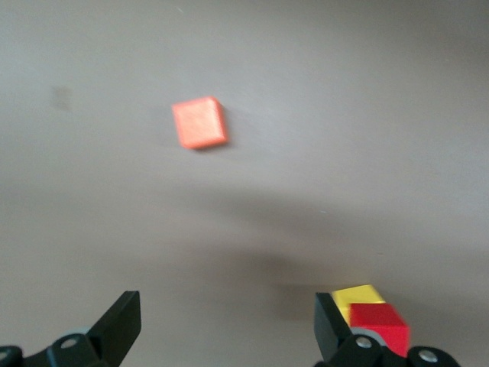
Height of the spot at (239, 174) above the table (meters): 0.000
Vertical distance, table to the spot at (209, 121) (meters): 0.052
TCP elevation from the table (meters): 0.237
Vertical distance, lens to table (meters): 0.391
